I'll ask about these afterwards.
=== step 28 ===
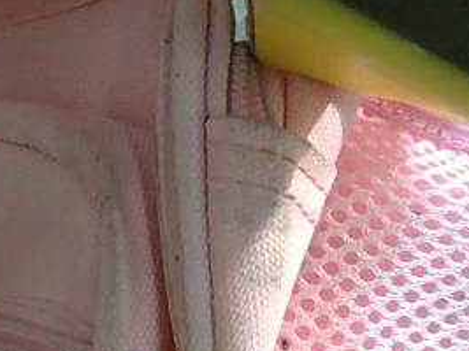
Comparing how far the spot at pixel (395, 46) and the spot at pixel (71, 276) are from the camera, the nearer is the spot at pixel (395, 46).
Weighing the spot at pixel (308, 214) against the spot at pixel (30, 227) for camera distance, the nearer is the spot at pixel (308, 214).
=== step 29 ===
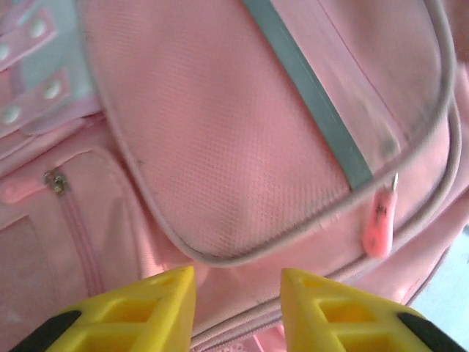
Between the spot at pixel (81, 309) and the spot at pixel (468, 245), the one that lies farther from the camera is the spot at pixel (468, 245).
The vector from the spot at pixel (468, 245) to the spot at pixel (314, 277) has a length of 7.2 in.
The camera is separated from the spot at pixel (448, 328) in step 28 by 4.5 in.
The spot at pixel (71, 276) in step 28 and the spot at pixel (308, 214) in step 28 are 1.6 in apart.
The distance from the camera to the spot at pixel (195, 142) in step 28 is 3.5 in.
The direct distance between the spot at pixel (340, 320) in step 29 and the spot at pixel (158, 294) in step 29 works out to 1.8 in.
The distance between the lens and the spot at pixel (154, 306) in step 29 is 2.8 in.
